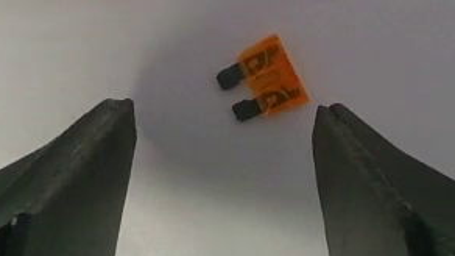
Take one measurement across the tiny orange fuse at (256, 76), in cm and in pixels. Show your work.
Real size ~ 1.8 cm
Opposite edges: (244, 52), (275, 113)
Size in pixels = sqrt((275 - 244)**2 + (113 - 52)**2) = 68 px
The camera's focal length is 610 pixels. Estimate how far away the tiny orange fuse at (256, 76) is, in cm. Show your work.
Depth = focal length * real size / size in pixels = 610 * 1.8 / 68 = 16.1 cm
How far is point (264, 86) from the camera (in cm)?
15.6
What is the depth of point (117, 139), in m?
0.130
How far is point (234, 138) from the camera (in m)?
0.158
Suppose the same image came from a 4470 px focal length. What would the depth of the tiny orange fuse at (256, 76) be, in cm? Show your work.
Depth = focal length * real size / size in pixels = 4470 * 1.8 / 68 = 118.3 cm
